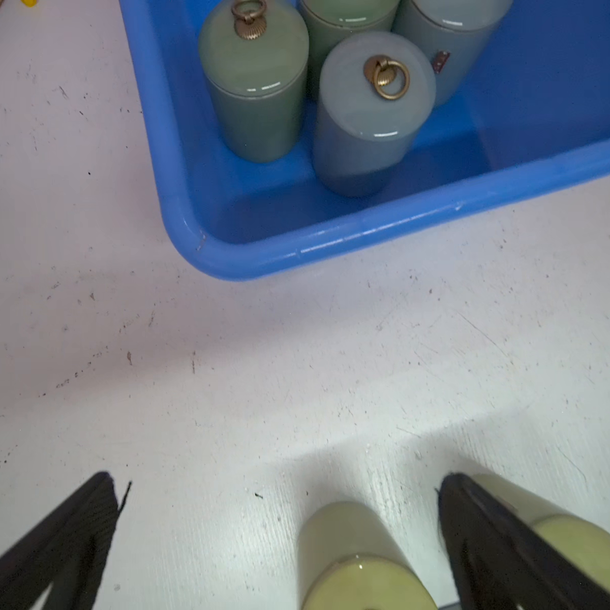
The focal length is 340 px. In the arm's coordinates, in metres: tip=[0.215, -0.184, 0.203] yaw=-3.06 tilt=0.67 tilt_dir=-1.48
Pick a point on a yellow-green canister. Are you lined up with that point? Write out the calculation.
Yellow-green canister: pixel (362, 555)
Going straight down, the gripper lands at: (278, 414)
Error right in the picture ≈ 0.048 m
Error up in the picture ≈ -0.065 m
Picture right, in the arm's axes = (cos(yaw), sin(yaw)) = (cos(-3.06), sin(-3.06)) = (-0.997, -0.082)
Picture up, in the arm's axes = (-sin(yaw), cos(yaw)) = (0.082, -0.997)
Move = error right × picture right + error up × picture up = 0.048 × (-0.997, -0.082) + (-0.065) × (0.082, -0.997) = (-0.053, 0.061) m
Goal = tip + move = (0.215, -0.184) + (-0.053, 0.061) = (0.162, -0.123) m
Length of the move = √((-0.053)² + 0.061²) = 0.081 m
Lined up (within 0.02 m)? 0.081 ≥ 0.02, so no
